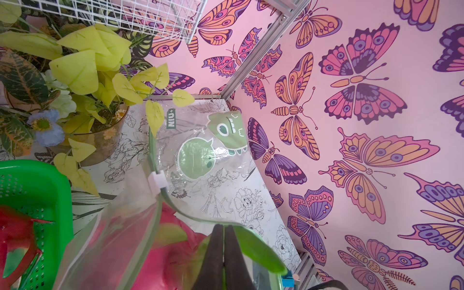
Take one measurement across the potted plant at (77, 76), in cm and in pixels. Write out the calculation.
Physical size ~ 20.0 cm
Endpoints: (57, 168), (89, 26)
Size in the image = sqrt((89 - 57)**2 + (168 - 26)**2) = 146 px
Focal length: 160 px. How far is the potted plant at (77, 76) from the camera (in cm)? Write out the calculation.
Depth = focal length * physical size / size in the image = 160 * 20.0 / 146 = 21.9 cm
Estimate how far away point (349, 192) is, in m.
0.503
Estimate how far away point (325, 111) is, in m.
0.517
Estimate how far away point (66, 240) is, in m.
0.254
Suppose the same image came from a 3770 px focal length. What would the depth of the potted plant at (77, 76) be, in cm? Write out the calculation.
Depth = focal length * physical size / size in the image = 3770 * 20.0 / 146 = 516.4 cm
